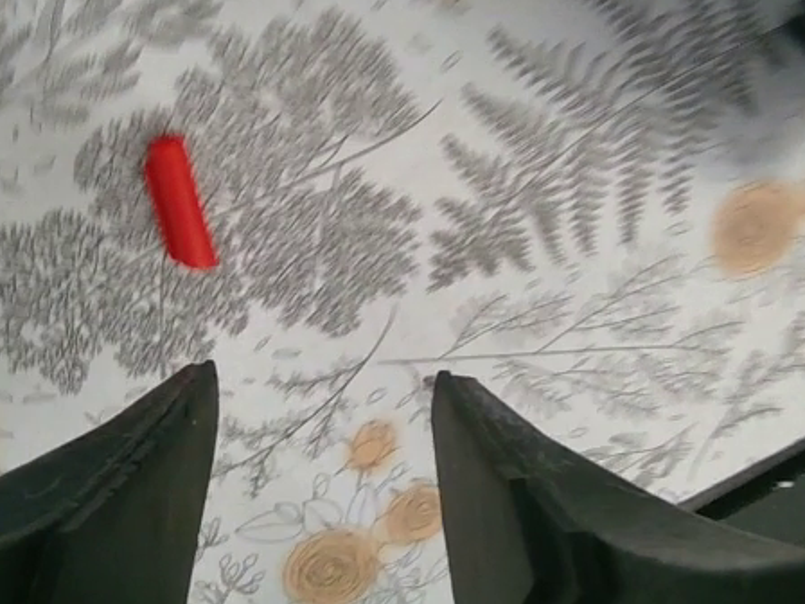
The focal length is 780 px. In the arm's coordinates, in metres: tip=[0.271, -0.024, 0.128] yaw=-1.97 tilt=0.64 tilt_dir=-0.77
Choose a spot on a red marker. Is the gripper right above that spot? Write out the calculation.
Red marker: pixel (171, 178)
Where the gripper would land: (234, 261)
Gap right in the image ≈ -0.020 m
Gap up in the image ≈ 0.029 m
Image right, in the arm's axes = (cos(yaw), sin(yaw)) = (cos(-1.97), sin(-1.97)) = (-0.389, -0.921)
Image up, in the arm's axes = (-sin(yaw), cos(yaw)) = (0.921, -0.389)
Move = gap right * image right + gap up * image up = -0.020 * (-0.389, -0.921) + 0.029 * (0.921, -0.389) = (0.034, 0.007) m
New position = tip + move = (0.271, -0.024) + (0.034, 0.007) = (0.305, -0.017) m
Distance to move = sqrt(0.034^2 + 0.007^2) = 0.035 m
Lined up (within 0.02 m)? 0.035 >= 0.02, so no
